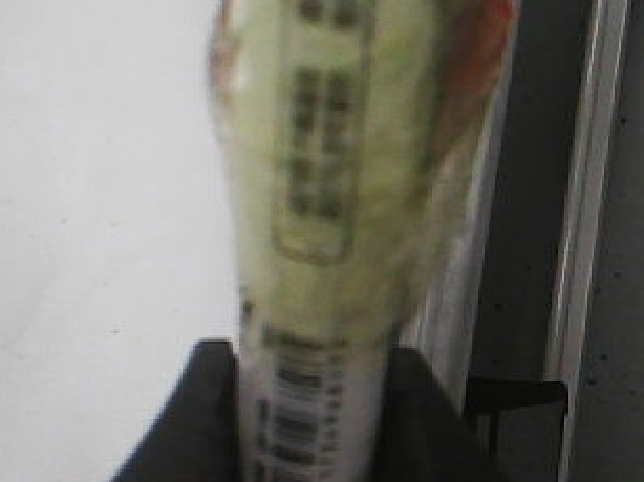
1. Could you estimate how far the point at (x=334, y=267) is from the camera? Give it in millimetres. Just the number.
82
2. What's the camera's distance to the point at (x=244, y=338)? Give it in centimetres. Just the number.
9.5
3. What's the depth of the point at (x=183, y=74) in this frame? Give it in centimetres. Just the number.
22.6
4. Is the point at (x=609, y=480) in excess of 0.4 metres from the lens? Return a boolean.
True
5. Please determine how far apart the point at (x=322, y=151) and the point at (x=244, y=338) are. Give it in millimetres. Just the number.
26
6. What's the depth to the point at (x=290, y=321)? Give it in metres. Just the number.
0.087
